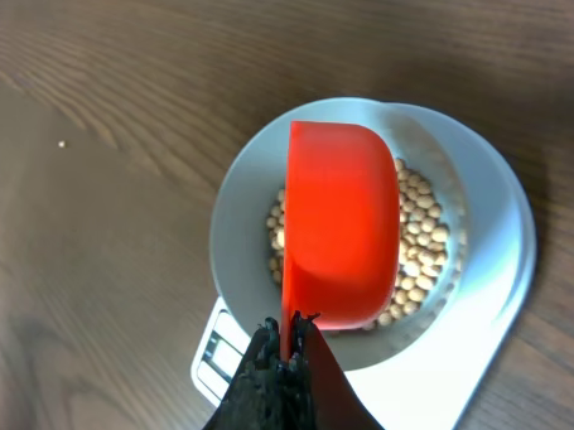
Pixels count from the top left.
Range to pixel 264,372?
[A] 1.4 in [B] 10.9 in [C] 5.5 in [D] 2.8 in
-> D
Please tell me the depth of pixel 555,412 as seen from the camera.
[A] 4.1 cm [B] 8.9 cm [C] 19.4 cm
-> C
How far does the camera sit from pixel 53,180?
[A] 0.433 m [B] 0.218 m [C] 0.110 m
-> A
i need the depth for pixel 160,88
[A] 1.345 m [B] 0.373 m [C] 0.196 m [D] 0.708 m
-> B
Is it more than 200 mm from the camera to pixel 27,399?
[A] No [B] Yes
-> B
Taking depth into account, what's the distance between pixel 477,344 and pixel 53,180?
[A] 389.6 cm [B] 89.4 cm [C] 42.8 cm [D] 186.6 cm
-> C
